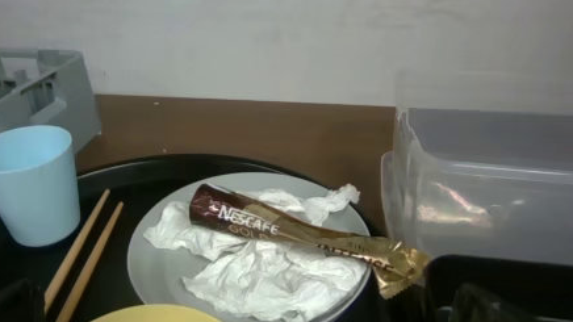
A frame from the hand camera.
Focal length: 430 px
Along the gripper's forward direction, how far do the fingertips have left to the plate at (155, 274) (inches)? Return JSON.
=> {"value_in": 7}
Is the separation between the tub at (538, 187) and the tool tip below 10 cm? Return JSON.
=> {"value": false}
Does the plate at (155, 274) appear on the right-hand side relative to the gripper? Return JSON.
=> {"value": false}
